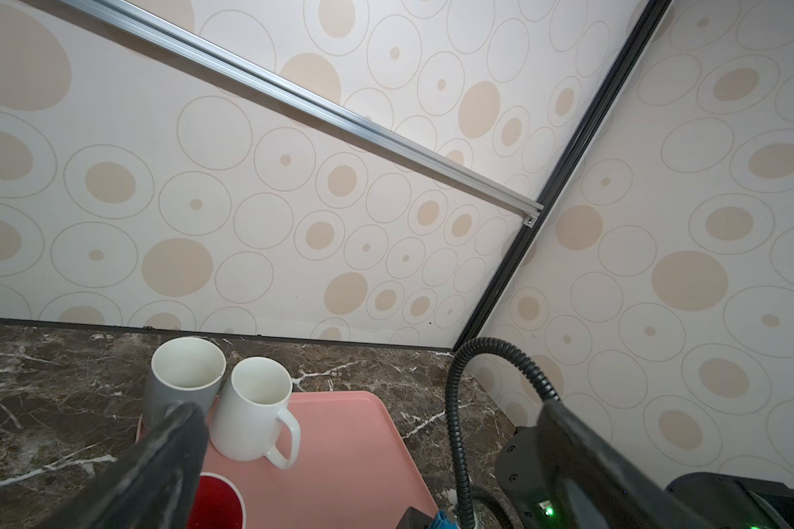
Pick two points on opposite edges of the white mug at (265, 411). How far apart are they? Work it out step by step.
Physical span ≈ 9.3 cm
Opposite edges: (219, 403), (293, 416)
Span in pixels = sqrt((293 - 219)^2 + (416 - 403)^2) = 75 px
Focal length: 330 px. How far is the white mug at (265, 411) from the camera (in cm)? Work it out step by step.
Distance = focal length * physical span / span in pixels = 330 * 9.3 / 75 = 40.9 cm
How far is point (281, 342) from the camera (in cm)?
65.4
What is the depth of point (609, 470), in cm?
6.7
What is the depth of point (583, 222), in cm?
78.4
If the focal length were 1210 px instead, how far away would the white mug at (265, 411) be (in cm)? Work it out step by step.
Distance = focal length * physical span / span in pixels = 1210 * 9.3 / 75 = 150.0 cm
